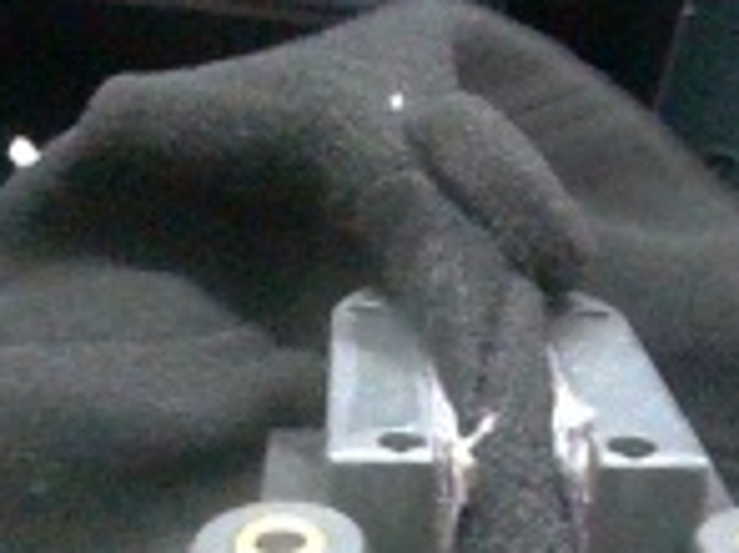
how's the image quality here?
pretty dim, blurry and grainy
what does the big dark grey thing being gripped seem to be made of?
it looks like some kind of soft fabric.
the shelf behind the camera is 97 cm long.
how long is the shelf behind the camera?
it's 97 cm long.
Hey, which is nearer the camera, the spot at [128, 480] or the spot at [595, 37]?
The spot at [128, 480].
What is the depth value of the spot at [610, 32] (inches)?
62.8 in.
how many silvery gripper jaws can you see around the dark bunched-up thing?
there are two silvery jaws, one on each side.
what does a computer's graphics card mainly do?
it handles drawing the images that get shown on the screen.
